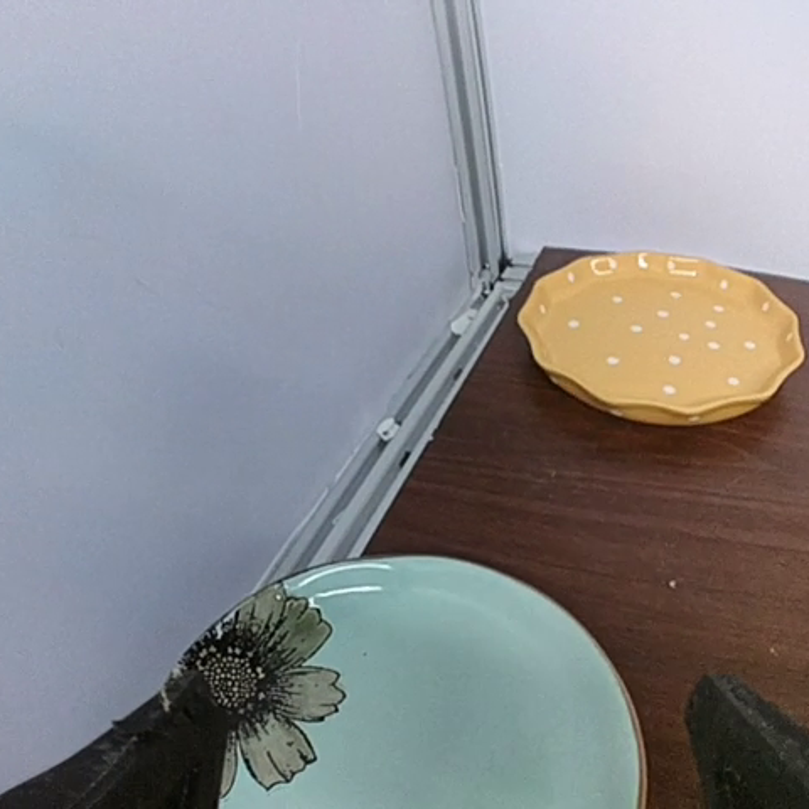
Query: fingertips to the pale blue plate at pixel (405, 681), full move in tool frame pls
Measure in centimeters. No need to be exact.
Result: Left: 2 cm / down: 10 cm / forward: 9 cm
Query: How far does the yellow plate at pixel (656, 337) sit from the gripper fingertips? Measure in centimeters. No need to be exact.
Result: 32 cm
